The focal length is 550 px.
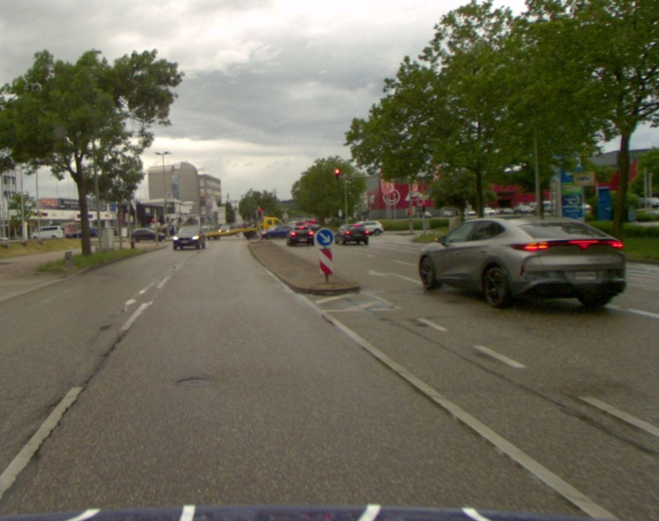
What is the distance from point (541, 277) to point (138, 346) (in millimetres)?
6068

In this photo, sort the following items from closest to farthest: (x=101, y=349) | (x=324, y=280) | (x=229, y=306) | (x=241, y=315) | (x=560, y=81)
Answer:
(x=101, y=349) → (x=241, y=315) → (x=229, y=306) → (x=324, y=280) → (x=560, y=81)

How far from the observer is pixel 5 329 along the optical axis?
8.34 m

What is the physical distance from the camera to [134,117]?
73.3 feet

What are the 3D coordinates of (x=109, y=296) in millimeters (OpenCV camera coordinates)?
(-5393, 904, 12435)

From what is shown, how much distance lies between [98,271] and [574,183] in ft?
101

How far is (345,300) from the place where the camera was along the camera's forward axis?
40.2 ft

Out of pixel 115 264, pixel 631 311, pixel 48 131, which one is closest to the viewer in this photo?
pixel 631 311

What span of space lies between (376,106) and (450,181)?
40.0 m

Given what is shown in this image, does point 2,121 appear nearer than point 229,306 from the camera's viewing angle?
No

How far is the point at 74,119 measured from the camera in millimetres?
16660

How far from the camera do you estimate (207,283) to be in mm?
15225

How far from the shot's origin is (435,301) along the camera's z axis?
1227cm

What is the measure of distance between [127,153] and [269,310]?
21938mm

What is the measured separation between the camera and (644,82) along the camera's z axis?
72.2 ft

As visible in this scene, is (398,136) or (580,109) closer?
(580,109)

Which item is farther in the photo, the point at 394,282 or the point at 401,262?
the point at 401,262

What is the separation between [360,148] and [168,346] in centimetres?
2807

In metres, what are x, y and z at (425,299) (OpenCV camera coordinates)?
(1.79, 0.80, 12.55)

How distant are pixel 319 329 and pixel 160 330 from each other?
8.34 ft

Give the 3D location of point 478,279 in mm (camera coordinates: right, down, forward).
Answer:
(2464, 309, 11001)

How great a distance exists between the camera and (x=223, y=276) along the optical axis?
17.6 m

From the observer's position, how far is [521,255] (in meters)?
9.81
